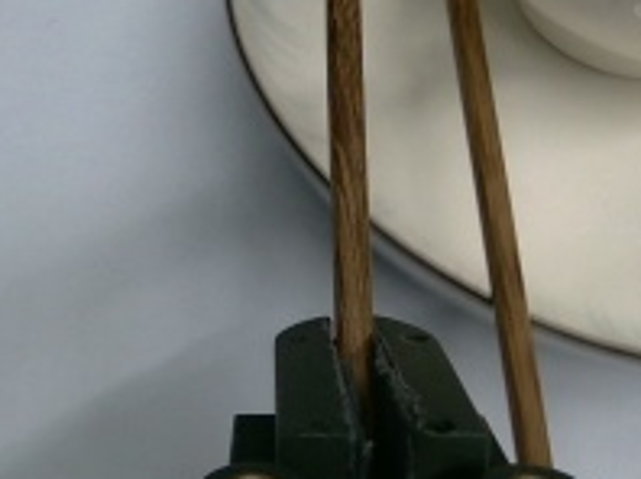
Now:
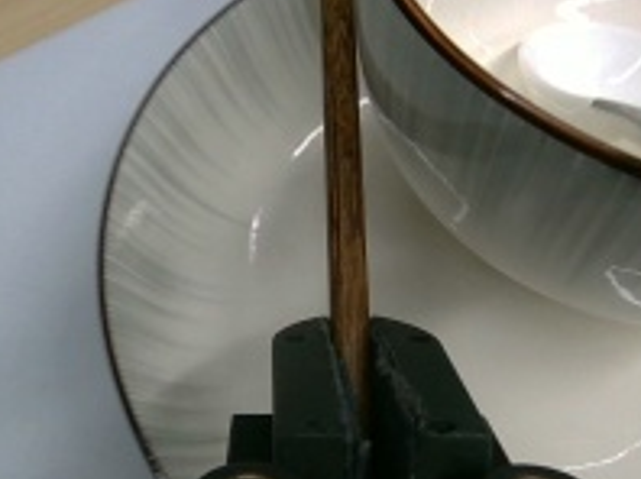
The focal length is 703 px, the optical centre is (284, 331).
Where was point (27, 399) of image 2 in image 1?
[134, 125]
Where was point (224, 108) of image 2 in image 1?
out of view
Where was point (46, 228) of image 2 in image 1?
out of view
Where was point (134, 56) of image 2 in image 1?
out of view
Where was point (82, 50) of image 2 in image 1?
out of view
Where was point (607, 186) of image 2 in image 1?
out of view
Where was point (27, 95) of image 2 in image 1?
out of view
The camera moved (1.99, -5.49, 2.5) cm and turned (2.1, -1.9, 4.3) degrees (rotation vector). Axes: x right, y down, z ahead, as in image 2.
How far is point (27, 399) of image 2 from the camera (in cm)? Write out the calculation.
Same point in image 1: (134, 125)
Lens distortion: small
With the camera's turn undone = (134, 125) rotated by (-2.1, 1.9, -4.3) degrees = (146, 165)
Disparity in y = 165 - 399 = -234 px
Pixels from centre = 165 - 331 = -166 px
Depth = (focal length * move down - pixels from centre * move ahead) / disparity = (703 * (-5.49) - (-166) * 2.5) / (-234) = (-3859.47 - (-415)) / (-234) = -3444.47 / (-234) = 14.7 cm
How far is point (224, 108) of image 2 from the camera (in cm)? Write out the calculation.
Same point in image 1: out of view, so can't triangulate
Estimated depth: about 15.5 cm
